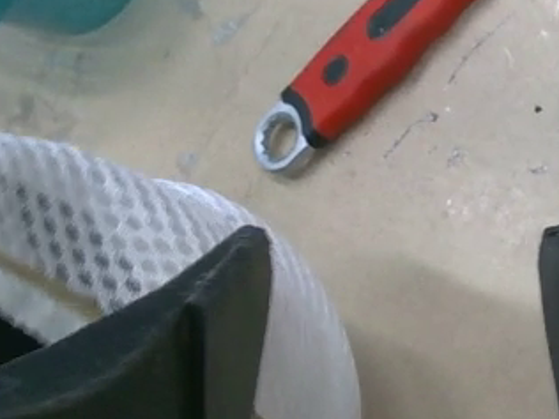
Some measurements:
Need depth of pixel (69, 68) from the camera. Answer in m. 0.482
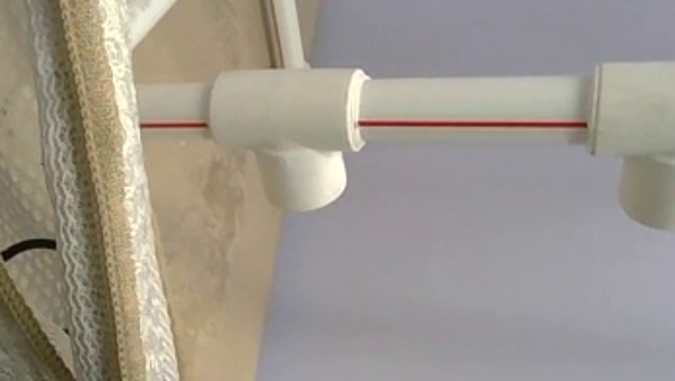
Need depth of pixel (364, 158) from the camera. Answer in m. 0.866
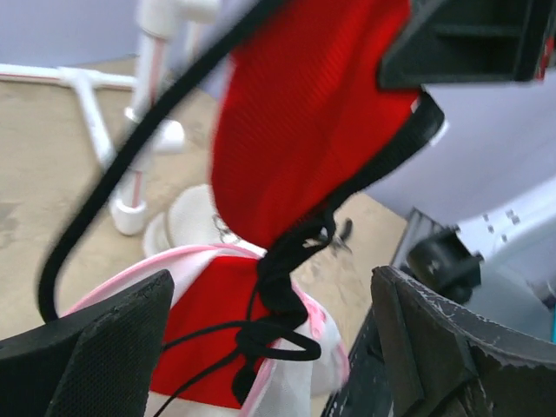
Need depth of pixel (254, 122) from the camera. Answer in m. 0.140
